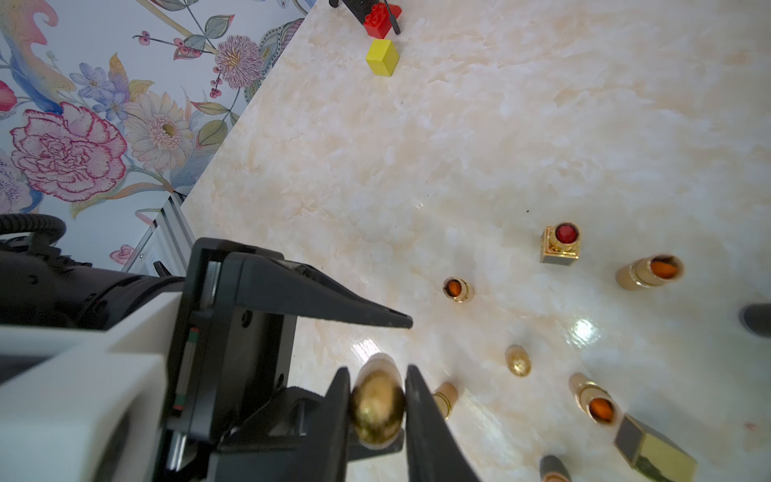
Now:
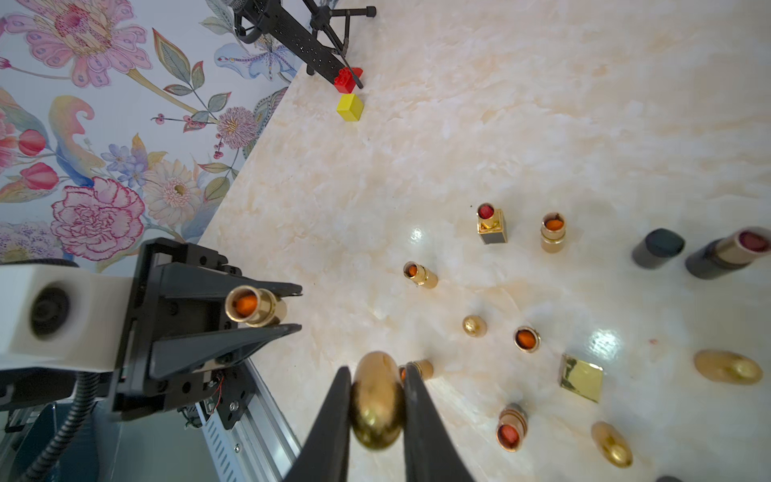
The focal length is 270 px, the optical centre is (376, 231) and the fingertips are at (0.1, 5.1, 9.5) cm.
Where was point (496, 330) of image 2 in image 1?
[543, 369]
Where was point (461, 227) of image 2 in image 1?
[512, 234]
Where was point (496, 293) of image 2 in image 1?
[547, 324]
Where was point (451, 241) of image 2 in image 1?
[497, 250]
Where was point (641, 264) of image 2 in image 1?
[753, 328]
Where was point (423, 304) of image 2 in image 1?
[453, 318]
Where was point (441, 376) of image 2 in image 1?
[466, 405]
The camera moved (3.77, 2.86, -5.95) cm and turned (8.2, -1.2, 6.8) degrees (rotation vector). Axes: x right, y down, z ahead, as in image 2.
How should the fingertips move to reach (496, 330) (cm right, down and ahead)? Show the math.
In image 1: (543, 369)
Lens distortion: small
Without the rotation = (543, 369) rotated by (-8.2, 1.2, -6.8) degrees = (585, 400)
Disparity in x = 585 − 496 = 89 px
Pixels from centre = 585 − 376 = 209 px
Depth = (focal length × move right − pixels from centre × move ahead) / disparity = (270 × 3.77 − 209 × (-5.95)) / 89 = (1017.9 − (-1243.55)) / 89 = 2261.45 / 89 = 25.4 cm
Right of the camera ≈ 11.3 cm
Down from the camera ≈ 8.7 cm
Offset = (right, down, depth) − fingertips = (11.3, 8.7, 25.4) − (0.1, 5.1, 9.5) = (11.2, 3.6, 15.9) cm
If I closed now, would that point be between the fingertips? no
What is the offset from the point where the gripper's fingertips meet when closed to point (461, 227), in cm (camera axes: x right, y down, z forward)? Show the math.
In image 1: (512, 234)
Lens distortion: small
Without the rotation = (512, 234) rotated by (-8.2, 1.2, -6.8) degrees = (522, 256)
Disparity in x = 522 − 461 = 61 px
Pixels from centre = 522 − 376 = 146 px
Depth = (focal length × move right − pixels from centre × move ahead) / disparity = (270 × 3.77 − 146 × (-5.95)) / 61 = (1017.9 − (-868.7)) / 61 = 1886.6 / 61 = 30.9 cm
Right of the camera = (x − centre x) × depth / focal length = (461 − 376) × 30.9 / 270 = 9.7 cm
Down from the camera = (y − centre y) × depth / focal length = (227 − 231) × 30.9 / 270 = -0.5 cm
Offset = (right, down, depth) − fingertips = (9.7, -0.5, 30.9) − (0.1, 5.1, 9.5) = (9.6, -5.6, 21.4) cm
If I closed now, would that point be between the fingertips? no
